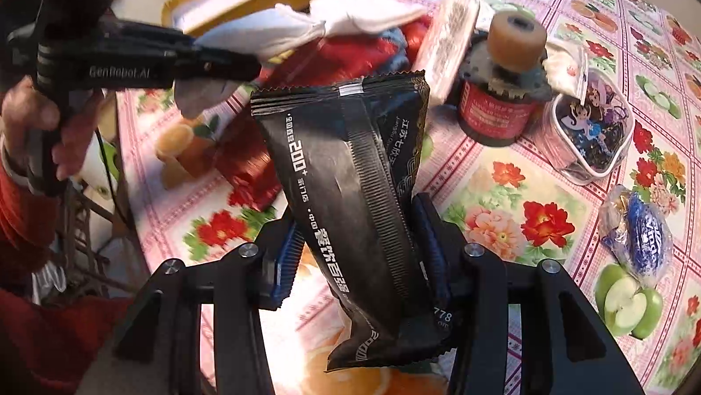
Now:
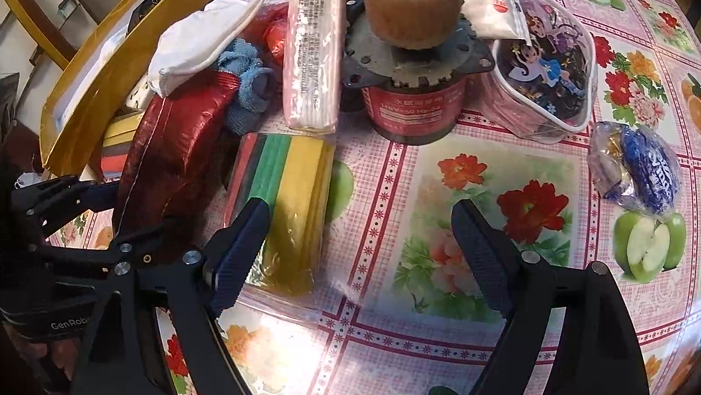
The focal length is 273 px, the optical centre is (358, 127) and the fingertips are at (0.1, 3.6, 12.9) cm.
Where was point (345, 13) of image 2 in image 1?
[471, 36]
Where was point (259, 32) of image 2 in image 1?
[402, 26]
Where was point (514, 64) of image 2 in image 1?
[568, 114]
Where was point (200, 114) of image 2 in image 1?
[359, 60]
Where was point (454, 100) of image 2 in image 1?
[519, 117]
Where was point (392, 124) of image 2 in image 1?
[474, 120]
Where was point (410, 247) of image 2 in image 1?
[453, 208]
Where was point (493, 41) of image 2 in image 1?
[558, 93]
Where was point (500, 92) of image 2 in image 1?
[551, 128]
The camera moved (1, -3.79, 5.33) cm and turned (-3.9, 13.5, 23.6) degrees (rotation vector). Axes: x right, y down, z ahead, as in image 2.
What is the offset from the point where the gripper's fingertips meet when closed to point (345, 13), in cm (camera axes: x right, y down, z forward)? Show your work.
Match in image 1: (471, 36)
Lens distortion: too large to triangulate
Estimated depth ≈ 11.0 cm
Right of the camera ≈ -0.6 cm
Down from the camera ≈ -4.9 cm
From the fingertips = (right, down, depth) − fingertips = (-0.6, -4.9, 11.0) − (0.1, 3.6, 12.9) = (-0.7, -8.5, -1.9) cm
Between the fingers? no
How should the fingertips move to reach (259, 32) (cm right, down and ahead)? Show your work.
Match in image 1: (402, 26)
Lens distortion: too large to triangulate
Estimated depth ≈ 16.3 cm
Right of the camera ≈ -6.6 cm
Down from the camera ≈ -6.3 cm
From the fingertips = (right, down, depth) − fingertips = (-6.6, -6.3, 16.3) − (0.1, 3.6, 12.9) = (-6.7, -9.9, 3.4) cm
Between the fingers? no
